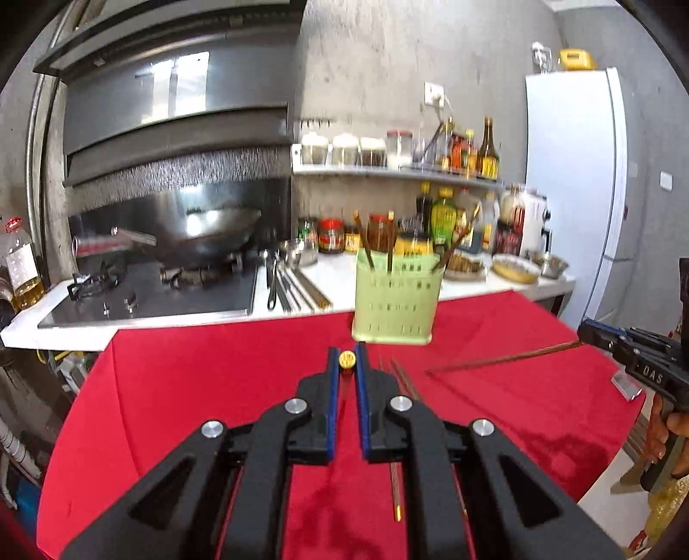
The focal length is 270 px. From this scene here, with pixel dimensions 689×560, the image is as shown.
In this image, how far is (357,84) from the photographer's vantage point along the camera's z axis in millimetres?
694

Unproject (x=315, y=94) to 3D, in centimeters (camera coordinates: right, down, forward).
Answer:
(-9.0, -63.3, 68.6)

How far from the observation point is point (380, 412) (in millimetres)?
78

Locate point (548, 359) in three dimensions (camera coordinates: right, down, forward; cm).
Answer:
(37.7, 12.8, 37.0)

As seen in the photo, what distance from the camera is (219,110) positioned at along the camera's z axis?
0.599 metres

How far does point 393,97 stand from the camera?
73.9cm

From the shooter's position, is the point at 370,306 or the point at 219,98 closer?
the point at 370,306

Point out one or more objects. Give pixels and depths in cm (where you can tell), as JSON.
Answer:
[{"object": "red cloth", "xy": [215, 387], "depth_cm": 32.2}, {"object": "white fridge", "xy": [572, 181]}, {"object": "pale green slotted utensil holder", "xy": [393, 297], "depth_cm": 40.6}, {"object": "wok", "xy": [215, 232]}]

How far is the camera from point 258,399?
0.312 meters

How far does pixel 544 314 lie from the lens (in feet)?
1.695

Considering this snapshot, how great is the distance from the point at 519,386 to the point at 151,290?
0.829m

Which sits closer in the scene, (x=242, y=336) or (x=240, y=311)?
(x=242, y=336)

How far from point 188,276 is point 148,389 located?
1.224 ft

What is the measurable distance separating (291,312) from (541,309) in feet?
1.986

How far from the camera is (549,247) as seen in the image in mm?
852

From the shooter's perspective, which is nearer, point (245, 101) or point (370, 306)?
point (370, 306)

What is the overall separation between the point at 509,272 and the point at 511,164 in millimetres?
645

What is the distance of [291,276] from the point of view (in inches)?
27.33
